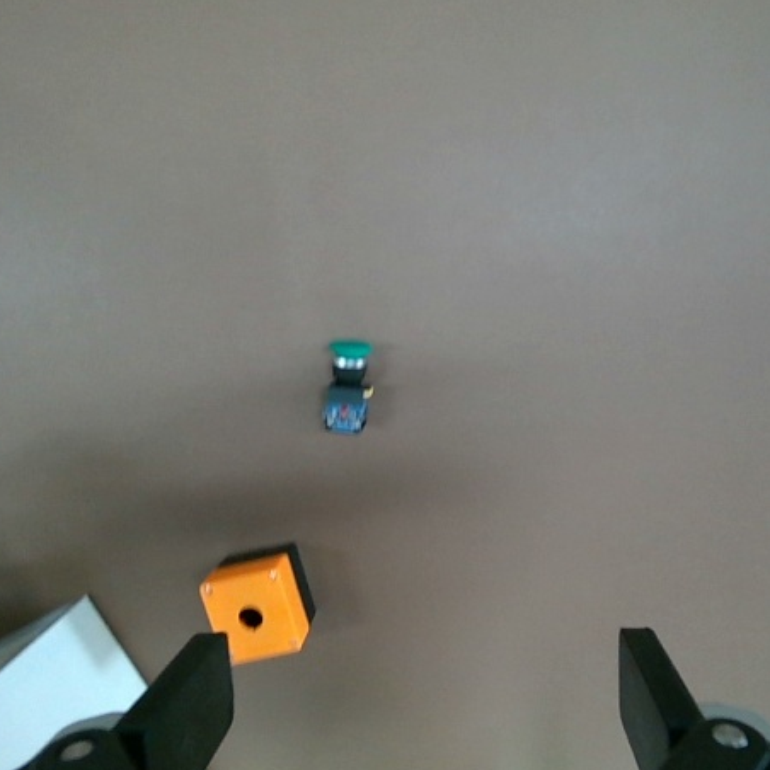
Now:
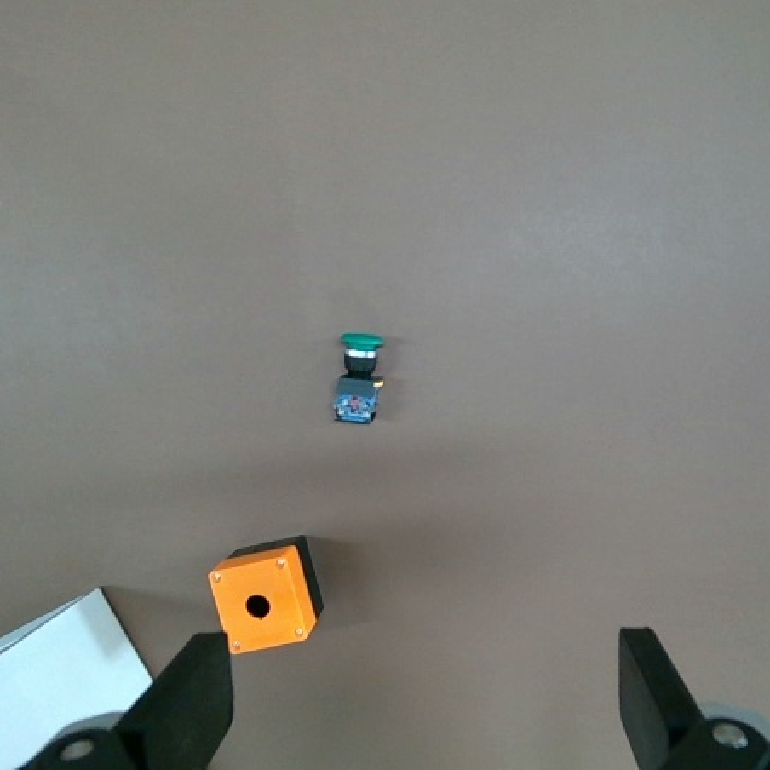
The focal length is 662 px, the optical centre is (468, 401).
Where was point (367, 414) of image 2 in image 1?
[357, 423]
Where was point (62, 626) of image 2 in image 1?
[51, 643]
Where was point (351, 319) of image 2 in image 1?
[339, 325]
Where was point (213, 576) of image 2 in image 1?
[204, 588]
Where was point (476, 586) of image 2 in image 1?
[469, 590]
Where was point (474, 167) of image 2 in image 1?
[464, 167]
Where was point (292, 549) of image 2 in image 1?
[283, 558]
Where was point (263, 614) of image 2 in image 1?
[256, 624]
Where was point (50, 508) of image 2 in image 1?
[32, 520]
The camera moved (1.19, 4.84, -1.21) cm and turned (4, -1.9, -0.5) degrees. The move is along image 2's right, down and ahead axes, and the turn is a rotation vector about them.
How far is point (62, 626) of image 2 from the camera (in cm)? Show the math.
Match in image 1: (51, 643)
Lens distortion: small
Without the rotation = (51, 643) rotated by (-4, 1.9, 0.5) degrees = (68, 688)
Parallax in y = 688 - 626 = 62 px
Pixels from centre = 688 - 401 = 287 px
Depth = (focal length × move down - pixels from centre × move ahead) / parallax = (662 × 4.84 - 287 × (-1.21)) / 62 = (3204.08 - (-347.27)) / 62 = 3551.35 / 62 = 57.3 cm
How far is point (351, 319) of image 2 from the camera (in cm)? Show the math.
Match in image 1: (339, 325)
Lens distortion: small
Without the rotation = (339, 325) rotated by (-4, 1.9, 0.5) degrees = (363, 371)
Parallax in y = 371 - 319 = 52 px
Pixels from centre = 371 - 401 = -30 px
Depth = (focal length × move down - pixels from centre × move ahead) / parallax = (662 × 4.84 - (-30) × (-1.21)) / 52 = (3204.08 - 36.3) / 52 = 3167.78 / 52 = 60.9 cm
